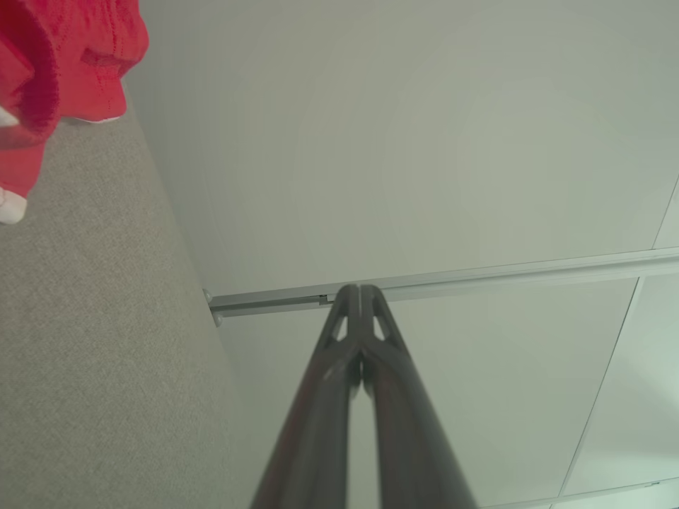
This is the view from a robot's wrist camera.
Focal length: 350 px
1. how much deeper in the frame is point (507, 425) than point (531, 140)
Around 0.325 meters.
2. how much deeper in the frame is point (290, 241) than point (125, 377)
Around 0.368 meters.
3. Estimate the true distance between point (290, 241) and point (125, 377).
Around 0.389 meters.
4. Depth order question: does point (262, 193) come after point (26, 215) going away from the camera? Return a boolean.
True
